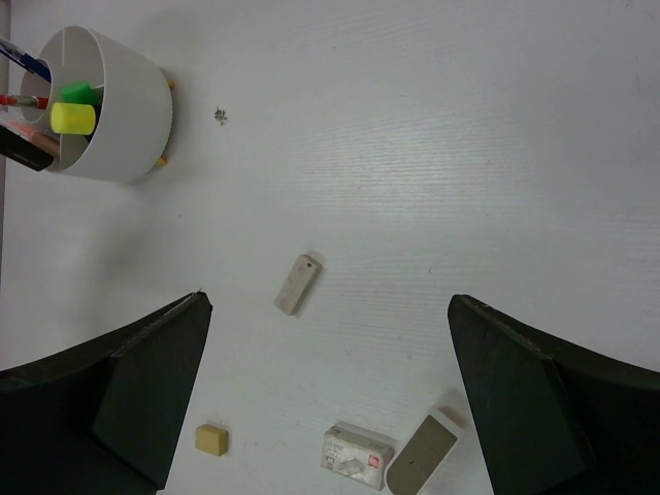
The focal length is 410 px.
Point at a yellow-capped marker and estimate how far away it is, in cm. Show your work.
Position in the image: (69, 118)
Endpoints: (72, 133), (74, 104)
Size in the image = sqrt((74 - 72)^2 + (133 - 104)^2) = 29 px
Physical size ≈ 2.5 cm
Depth = focal length * physical size / size in the image = 410 * 2.5 / 29 = 35.3 cm
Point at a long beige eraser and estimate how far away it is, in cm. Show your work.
Position in the image: (305, 270)
Endpoints: (282, 311), (312, 258)
Size in the image = sqrt((312 - 282)^2 + (311 - 258)^2) = 61 px
Physical size ≈ 5.6 cm
Depth = focal length * physical size / size in the image = 410 * 5.6 / 61 = 37.6 cm
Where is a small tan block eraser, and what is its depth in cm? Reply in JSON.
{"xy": [211, 438], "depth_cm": 39.9}
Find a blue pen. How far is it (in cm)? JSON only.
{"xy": [31, 64], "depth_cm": 37.6}
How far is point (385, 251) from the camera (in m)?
0.327
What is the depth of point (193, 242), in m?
0.437
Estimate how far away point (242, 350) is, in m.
0.397
